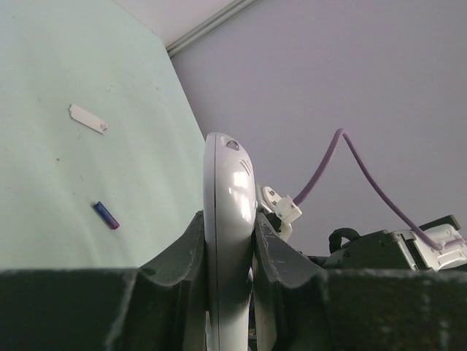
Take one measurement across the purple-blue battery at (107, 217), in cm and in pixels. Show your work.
Real size ~ 4.2 cm
Opposite edges: (96, 204), (116, 228)
Size in the image = sqrt((116 - 96)**2 + (228 - 204)**2) = 31 px
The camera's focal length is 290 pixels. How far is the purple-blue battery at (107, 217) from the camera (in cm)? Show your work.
Depth = focal length * real size / size in the image = 290 * 4.2 / 31 = 39.3 cm
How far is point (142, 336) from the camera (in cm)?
4.4
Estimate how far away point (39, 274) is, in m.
0.034
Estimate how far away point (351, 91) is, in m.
0.805
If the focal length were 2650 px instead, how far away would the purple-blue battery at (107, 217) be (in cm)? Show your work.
Depth = focal length * real size / size in the image = 2650 * 4.2 / 31 = 359.0 cm
